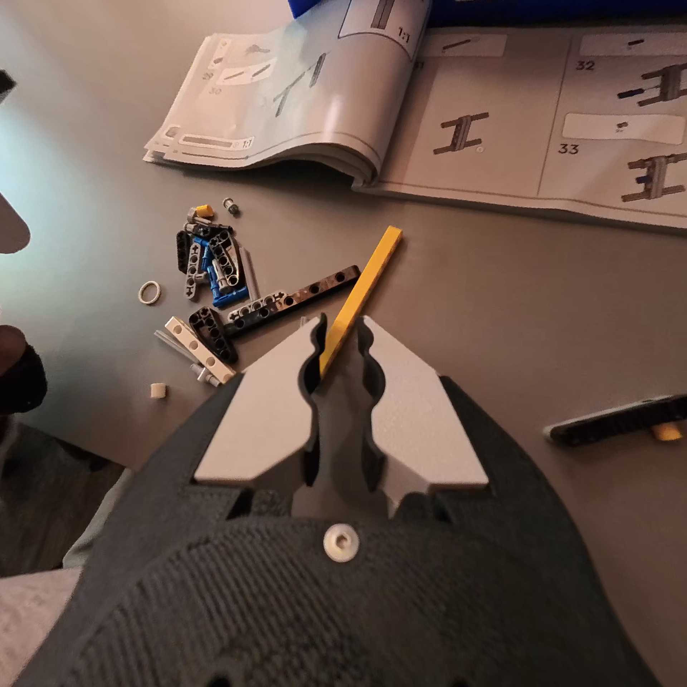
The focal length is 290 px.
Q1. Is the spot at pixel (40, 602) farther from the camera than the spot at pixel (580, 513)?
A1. nope

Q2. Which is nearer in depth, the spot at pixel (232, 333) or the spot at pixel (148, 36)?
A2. the spot at pixel (232, 333)

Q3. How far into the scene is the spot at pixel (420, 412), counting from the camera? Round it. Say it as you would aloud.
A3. eight centimetres

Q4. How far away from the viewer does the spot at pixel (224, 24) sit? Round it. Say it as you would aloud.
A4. twenty-four centimetres

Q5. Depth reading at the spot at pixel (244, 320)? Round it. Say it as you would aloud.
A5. seventeen centimetres

